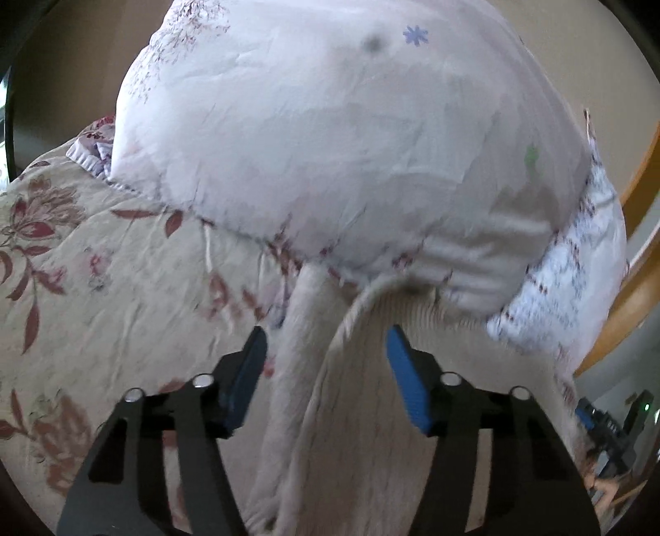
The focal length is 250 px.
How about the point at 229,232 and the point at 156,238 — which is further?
the point at 229,232

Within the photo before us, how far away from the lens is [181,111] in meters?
0.127

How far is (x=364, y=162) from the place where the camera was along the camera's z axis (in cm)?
14.6

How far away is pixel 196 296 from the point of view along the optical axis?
0.510ft

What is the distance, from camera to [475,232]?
0.185m

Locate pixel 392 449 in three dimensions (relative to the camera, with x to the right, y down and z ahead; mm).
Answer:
(44, 125, 140)

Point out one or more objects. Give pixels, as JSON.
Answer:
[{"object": "cream cable-knit sweater", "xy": [363, 412]}, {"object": "floral bedspread", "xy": [103, 288]}]

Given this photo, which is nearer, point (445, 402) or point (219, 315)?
point (445, 402)

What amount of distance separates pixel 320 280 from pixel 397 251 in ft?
0.224

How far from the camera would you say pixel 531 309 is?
0.275 m

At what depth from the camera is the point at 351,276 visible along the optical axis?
23.3 centimetres

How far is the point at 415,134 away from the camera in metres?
0.136

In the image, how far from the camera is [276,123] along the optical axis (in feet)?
0.437

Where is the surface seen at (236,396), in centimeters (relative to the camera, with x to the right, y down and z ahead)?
(-3.0, 4.1, 7.1)

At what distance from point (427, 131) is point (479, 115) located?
4.6 cm

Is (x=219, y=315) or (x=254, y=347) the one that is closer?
(x=254, y=347)

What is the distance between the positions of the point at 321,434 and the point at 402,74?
0.223 meters

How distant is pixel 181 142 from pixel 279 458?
0.687ft
